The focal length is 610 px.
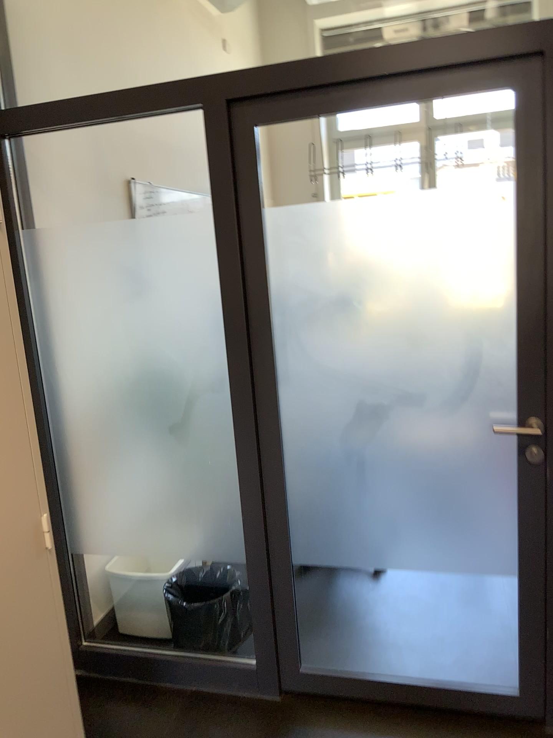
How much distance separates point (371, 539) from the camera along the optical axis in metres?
2.09

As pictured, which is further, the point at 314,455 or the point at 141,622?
the point at 141,622

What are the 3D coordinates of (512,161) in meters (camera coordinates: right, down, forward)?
(0.67, -0.56, 1.73)

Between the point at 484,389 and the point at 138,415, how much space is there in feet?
3.91

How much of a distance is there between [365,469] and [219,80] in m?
1.32

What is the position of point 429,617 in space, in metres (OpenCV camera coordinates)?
(0.65, 1.08, 2.59)

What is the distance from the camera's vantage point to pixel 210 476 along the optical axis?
220 centimetres

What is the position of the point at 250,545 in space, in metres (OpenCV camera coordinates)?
(-0.09, 0.65, 2.18)

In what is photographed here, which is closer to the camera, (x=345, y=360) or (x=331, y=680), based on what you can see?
(x=345, y=360)

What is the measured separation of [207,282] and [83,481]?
94cm

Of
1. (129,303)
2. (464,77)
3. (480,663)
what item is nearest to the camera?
(464,77)

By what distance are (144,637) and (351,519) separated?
1.06 m

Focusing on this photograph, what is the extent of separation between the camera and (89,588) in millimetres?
2658

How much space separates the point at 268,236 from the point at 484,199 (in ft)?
2.19

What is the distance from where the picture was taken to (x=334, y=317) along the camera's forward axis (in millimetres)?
1983

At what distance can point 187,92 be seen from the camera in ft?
6.23

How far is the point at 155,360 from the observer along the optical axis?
216 centimetres

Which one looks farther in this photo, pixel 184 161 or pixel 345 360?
pixel 184 161

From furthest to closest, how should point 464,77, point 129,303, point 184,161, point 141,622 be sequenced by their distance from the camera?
point 184,161
point 141,622
point 129,303
point 464,77

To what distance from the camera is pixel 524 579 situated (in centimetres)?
194

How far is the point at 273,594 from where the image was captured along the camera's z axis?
87.1 inches

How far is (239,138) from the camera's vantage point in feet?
6.30

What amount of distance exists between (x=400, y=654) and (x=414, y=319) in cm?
134
